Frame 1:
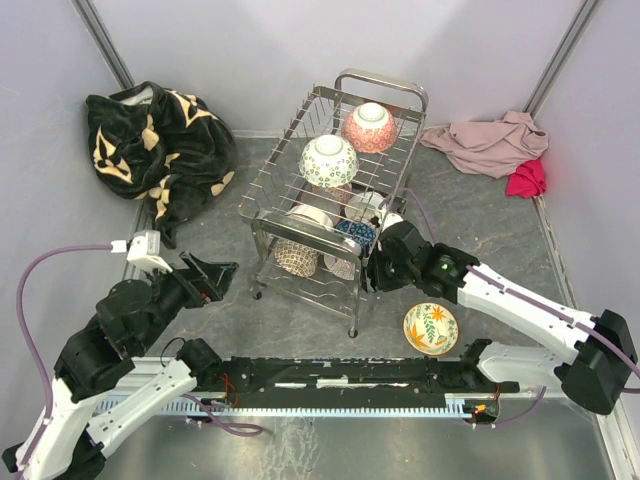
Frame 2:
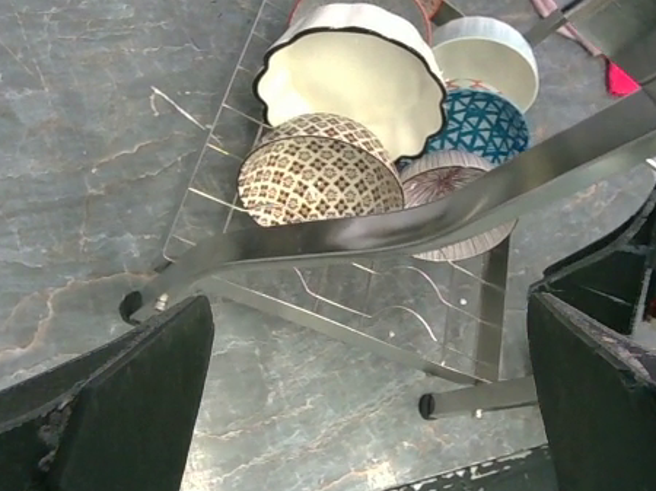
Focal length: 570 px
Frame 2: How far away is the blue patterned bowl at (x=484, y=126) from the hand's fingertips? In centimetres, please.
36.1 cm
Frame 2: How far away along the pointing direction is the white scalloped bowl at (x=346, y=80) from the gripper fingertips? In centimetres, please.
27.7 cm
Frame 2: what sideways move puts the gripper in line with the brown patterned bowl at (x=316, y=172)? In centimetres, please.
3.7 cm to the left
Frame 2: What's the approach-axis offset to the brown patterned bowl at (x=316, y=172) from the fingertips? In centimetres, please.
21.0 cm
